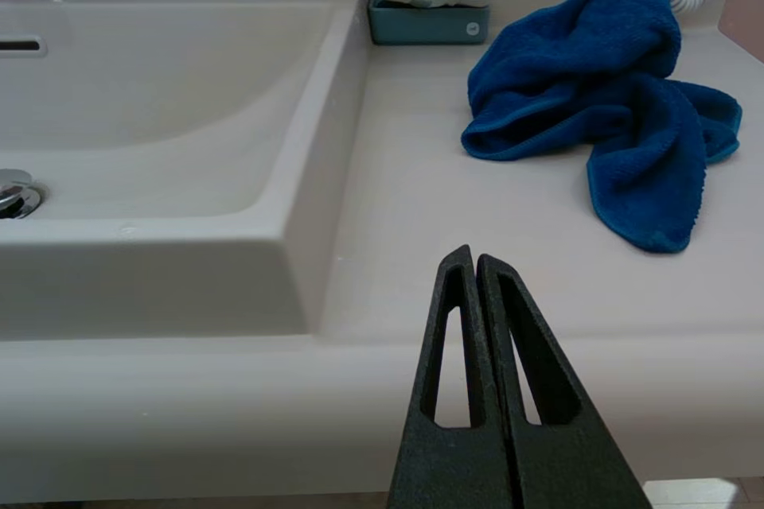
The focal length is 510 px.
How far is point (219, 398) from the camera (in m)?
0.210
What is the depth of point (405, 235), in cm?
29.1
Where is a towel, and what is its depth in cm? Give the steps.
Pixel: (607, 102)
Edge pixels: (495, 36), (721, 161)
Size in pixels = sqrt((721 - 495)^2 + (161 - 36)^2) = 258 px
Physical size ≈ 17.8 cm
Distance from the camera = focal length * physical size / size in pixels = 510 * 17.8 / 258 = 35.2 cm
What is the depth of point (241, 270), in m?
0.206
